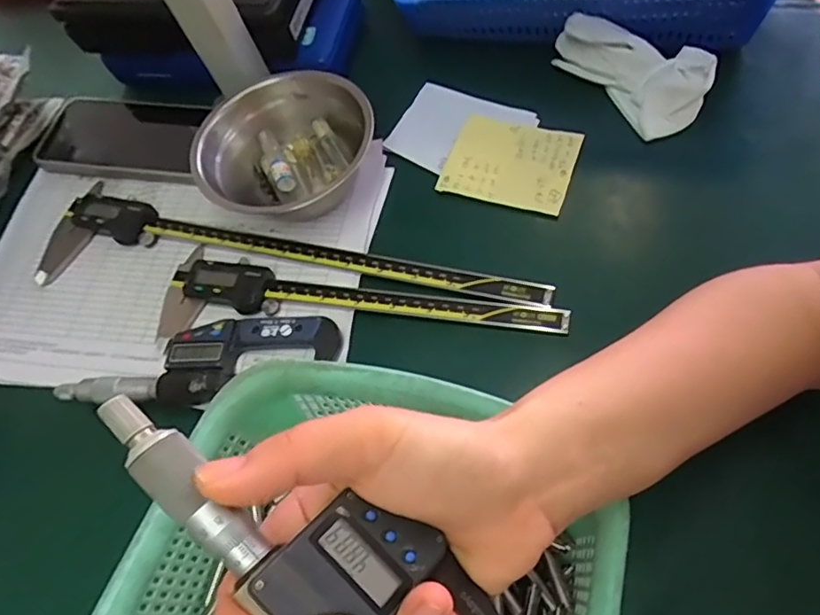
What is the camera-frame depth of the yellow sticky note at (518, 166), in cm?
42.8
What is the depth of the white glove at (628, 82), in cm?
43.8
